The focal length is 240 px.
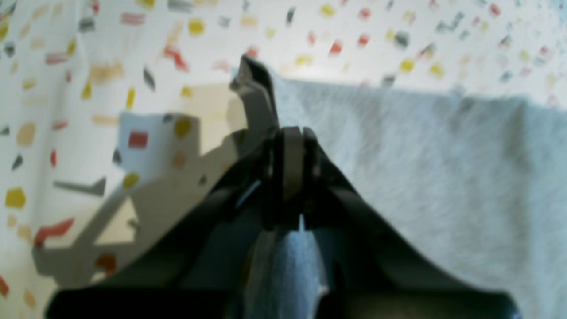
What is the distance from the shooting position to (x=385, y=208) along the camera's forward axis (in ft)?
0.58

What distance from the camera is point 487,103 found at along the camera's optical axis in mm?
223

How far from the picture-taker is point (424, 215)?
18.4 cm

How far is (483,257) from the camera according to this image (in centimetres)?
18.3

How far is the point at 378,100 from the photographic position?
0.675 feet

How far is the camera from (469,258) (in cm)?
18.1

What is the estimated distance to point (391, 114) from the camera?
0.671 feet

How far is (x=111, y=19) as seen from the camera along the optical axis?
0.19 m

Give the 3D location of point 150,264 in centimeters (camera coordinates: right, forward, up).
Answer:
(-3.0, 5.3, -2.3)

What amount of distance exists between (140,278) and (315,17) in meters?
0.23

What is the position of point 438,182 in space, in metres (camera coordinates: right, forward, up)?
(0.121, 0.193, -0.016)

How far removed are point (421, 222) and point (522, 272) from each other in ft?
0.29

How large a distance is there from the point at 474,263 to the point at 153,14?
12.47 inches

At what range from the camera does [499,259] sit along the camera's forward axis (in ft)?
0.60

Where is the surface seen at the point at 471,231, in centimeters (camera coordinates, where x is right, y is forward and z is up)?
(14.4, 18.7, -5.4)
